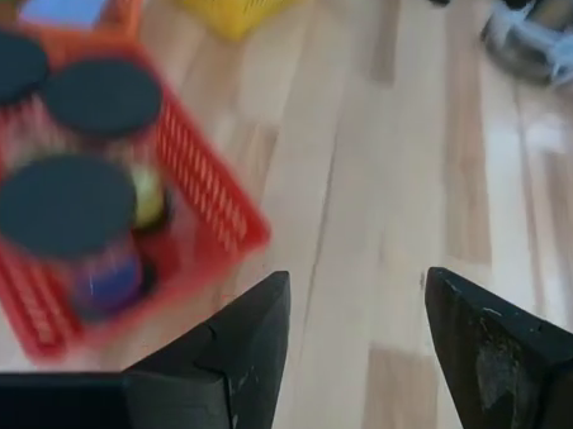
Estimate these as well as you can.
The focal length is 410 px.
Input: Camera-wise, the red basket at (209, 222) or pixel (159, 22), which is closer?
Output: the red basket at (209, 222)
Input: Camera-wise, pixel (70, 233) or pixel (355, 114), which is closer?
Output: pixel (70, 233)
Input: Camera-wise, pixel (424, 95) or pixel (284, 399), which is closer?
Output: pixel (284, 399)
